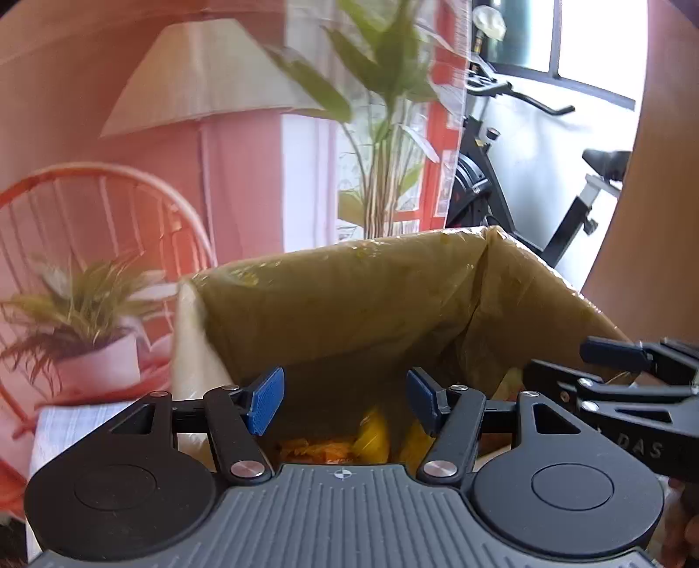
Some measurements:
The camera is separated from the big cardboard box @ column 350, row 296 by 25.6 cm.
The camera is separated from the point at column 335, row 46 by 32.9 cm.
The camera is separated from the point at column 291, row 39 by 29.4 cm.
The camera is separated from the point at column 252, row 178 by 37.5 cm.
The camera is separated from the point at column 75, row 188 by 24.2 cm.
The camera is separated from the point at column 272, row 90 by 32.3 cm.
